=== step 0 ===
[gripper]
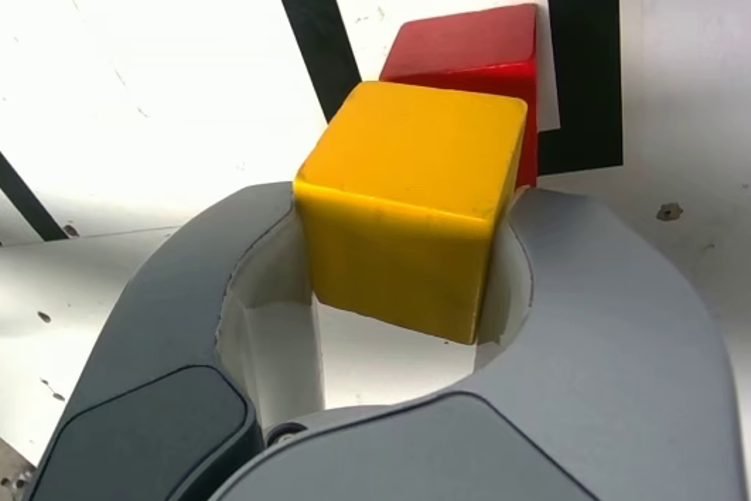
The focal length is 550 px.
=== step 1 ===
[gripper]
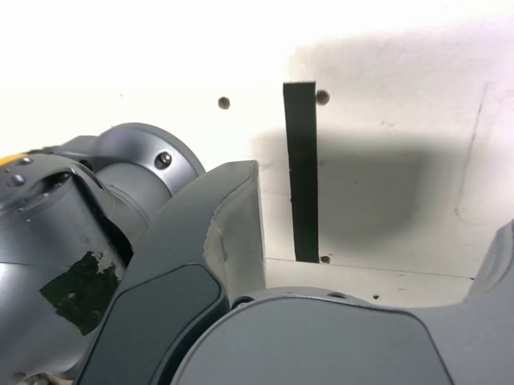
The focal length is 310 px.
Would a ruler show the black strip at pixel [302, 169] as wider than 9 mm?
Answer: yes
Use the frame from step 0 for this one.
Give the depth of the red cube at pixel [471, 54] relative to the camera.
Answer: ~144 mm
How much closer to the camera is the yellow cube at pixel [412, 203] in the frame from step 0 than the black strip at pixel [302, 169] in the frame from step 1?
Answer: 125 mm
